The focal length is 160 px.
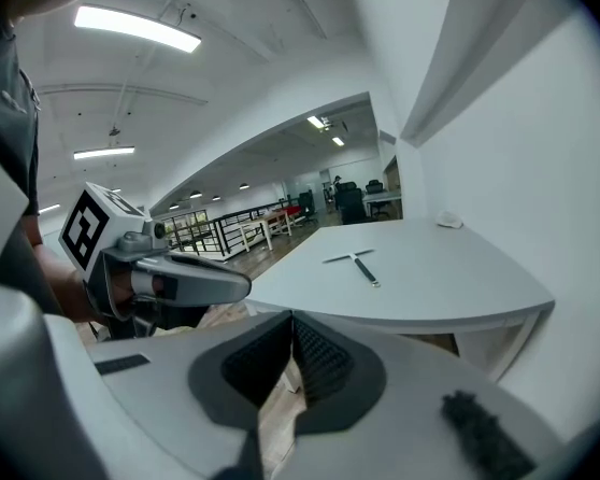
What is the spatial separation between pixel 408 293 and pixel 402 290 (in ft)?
0.073

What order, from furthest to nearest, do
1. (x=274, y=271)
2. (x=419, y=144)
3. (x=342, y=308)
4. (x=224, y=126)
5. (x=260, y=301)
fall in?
(x=224, y=126) > (x=419, y=144) > (x=274, y=271) > (x=260, y=301) > (x=342, y=308)

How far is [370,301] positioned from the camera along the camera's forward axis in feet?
1.353

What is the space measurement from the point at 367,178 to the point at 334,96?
14.011ft

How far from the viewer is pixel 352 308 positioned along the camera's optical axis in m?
0.407

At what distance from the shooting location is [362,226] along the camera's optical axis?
3.879ft

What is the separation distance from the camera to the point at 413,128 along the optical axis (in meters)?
1.110

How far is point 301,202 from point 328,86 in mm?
4046

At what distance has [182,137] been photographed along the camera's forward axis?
3019mm

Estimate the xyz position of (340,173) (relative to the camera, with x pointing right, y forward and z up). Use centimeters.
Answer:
(151.1, 569.1, 244.8)

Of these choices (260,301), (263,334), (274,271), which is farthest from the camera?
(274,271)

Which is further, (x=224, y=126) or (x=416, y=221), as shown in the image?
(x=224, y=126)

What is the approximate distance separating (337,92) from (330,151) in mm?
4187

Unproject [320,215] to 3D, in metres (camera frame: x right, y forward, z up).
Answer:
(0.770, 5.877, 0.882)

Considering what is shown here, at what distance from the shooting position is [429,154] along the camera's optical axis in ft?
3.467

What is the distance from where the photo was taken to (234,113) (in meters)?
2.266

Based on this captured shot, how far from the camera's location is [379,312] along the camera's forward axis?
0.366 metres

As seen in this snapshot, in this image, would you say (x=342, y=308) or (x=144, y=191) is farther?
(x=144, y=191)

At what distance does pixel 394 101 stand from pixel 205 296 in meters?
1.947

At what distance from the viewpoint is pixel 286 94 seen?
181.7cm

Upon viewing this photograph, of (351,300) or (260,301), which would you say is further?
(260,301)

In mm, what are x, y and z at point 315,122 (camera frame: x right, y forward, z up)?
(423, 3626, 3040)

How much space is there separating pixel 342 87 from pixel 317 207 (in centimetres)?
439.3
